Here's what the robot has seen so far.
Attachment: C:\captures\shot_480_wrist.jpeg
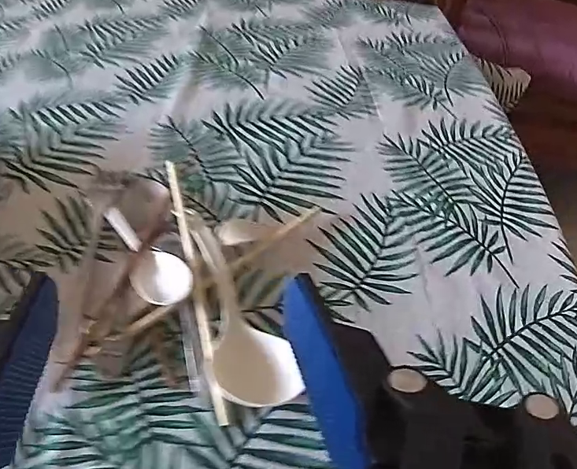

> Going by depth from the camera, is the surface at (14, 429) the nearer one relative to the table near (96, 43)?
yes
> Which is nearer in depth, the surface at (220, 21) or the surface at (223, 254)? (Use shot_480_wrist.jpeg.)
Of the surface at (220, 21) and the surface at (223, 254), the lower depth value goes to the surface at (223, 254).
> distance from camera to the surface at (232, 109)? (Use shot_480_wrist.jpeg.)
The distance from the camera to the surface at (232, 109) is 0.453 m.
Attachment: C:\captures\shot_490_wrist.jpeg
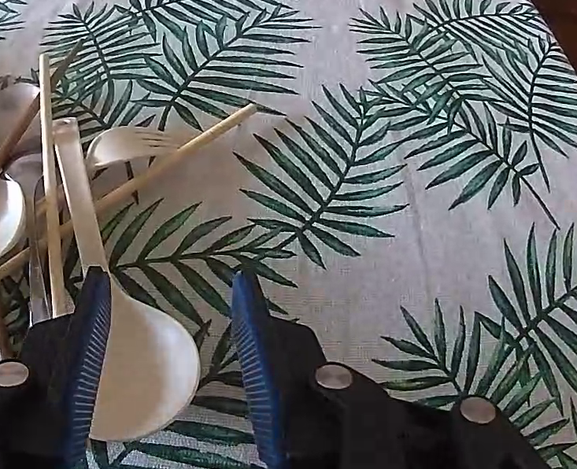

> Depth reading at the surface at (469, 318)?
From where the picture was taken, the surface at (469, 318) is about 0.192 m away.
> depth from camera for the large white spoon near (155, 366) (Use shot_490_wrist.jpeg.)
Along the camera's viewing axis, the large white spoon near (155, 366) is 0.157 m out.
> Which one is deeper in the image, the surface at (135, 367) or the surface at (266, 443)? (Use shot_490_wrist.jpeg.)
Seen from the camera, of the surface at (266, 443) and the surface at (135, 367) the further one is the surface at (135, 367).
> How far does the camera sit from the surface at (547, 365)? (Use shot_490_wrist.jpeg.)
Relative to the camera, the surface at (547, 365) sits at a depth of 0.181 m.
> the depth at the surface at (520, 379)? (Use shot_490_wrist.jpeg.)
The depth of the surface at (520, 379) is 0.178 m.
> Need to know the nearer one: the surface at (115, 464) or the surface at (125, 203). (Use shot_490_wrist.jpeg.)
Depth-wise, of the surface at (115, 464) and the surface at (125, 203), the nearer is the surface at (115, 464).
